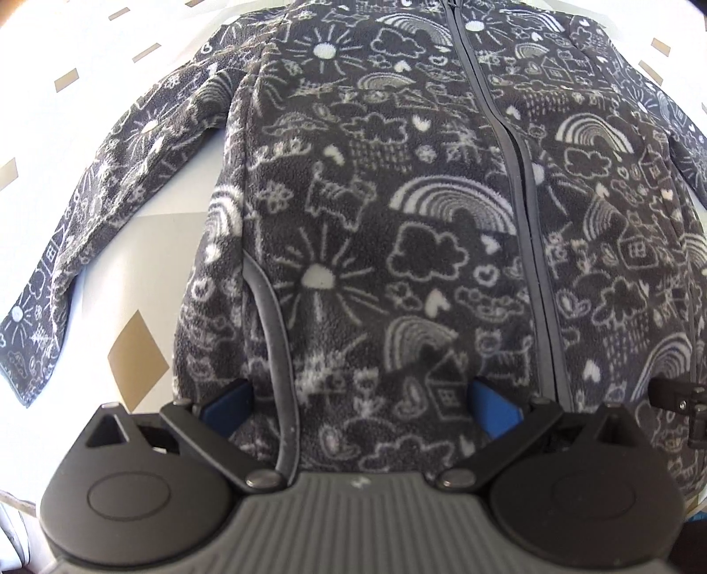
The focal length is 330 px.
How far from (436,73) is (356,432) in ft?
0.77

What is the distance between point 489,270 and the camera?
15.4 centimetres

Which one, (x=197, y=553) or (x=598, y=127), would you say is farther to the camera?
(x=598, y=127)

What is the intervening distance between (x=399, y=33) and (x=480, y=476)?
0.28 meters

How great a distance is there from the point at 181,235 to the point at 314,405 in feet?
0.43

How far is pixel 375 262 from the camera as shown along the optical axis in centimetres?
14.9

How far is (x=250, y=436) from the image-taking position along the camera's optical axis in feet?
0.43

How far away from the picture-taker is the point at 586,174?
0.17 metres

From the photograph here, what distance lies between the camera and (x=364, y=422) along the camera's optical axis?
0.409 ft

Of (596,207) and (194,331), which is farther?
(596,207)

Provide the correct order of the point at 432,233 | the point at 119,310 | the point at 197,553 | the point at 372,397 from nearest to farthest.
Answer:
the point at 197,553 → the point at 372,397 → the point at 432,233 → the point at 119,310

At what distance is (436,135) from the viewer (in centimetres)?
16.2

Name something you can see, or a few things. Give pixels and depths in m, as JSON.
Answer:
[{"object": "grey zipper", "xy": [517, 190], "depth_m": 0.158}, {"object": "fleece jacket", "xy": [398, 230], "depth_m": 0.150}, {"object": "white tablecloth", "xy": [146, 265], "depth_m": 0.173}, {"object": "grey-edged pocket slit", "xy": [270, 327], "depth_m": 0.134}]

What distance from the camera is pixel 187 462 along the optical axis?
61 mm

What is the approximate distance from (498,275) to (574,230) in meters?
0.06

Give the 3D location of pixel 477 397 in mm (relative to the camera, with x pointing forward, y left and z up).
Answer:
(124, -47, -37)

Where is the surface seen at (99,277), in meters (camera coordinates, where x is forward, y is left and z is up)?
(0.180, 0.185, 0.020)

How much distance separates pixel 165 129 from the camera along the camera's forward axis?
0.16 meters
